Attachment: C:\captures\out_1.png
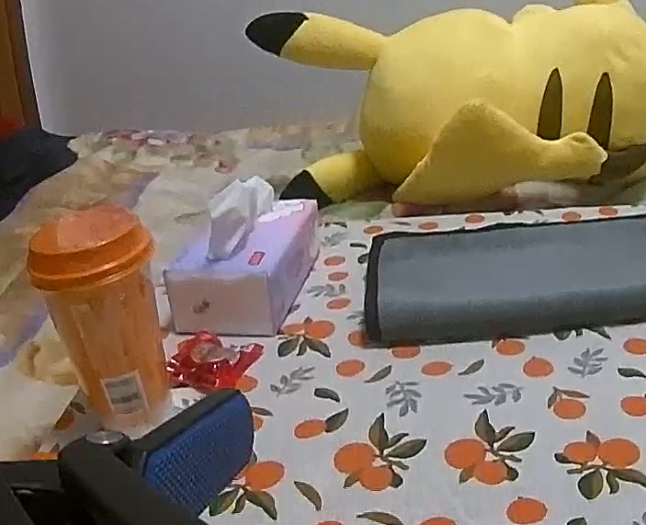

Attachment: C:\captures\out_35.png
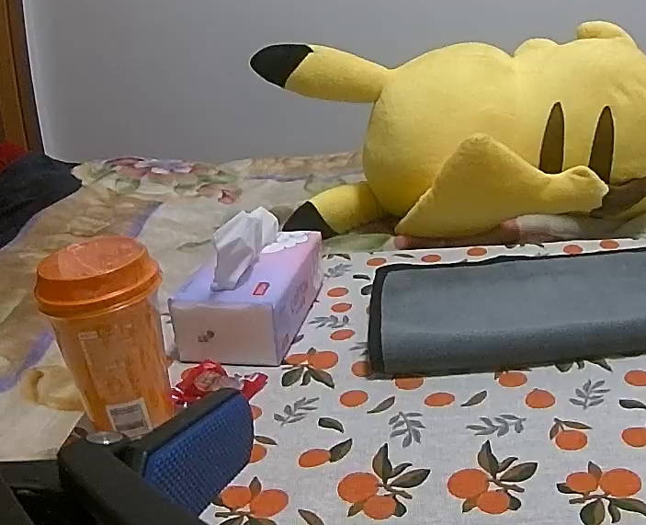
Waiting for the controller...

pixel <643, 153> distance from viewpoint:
733 millimetres.
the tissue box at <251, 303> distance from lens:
526 millimetres.
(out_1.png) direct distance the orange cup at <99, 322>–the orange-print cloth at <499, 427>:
250 millimetres.
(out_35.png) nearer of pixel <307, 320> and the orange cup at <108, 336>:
The orange cup at <108, 336>.
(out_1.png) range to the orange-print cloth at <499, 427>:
401 millimetres.
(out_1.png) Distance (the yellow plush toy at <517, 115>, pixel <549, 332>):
344 millimetres.
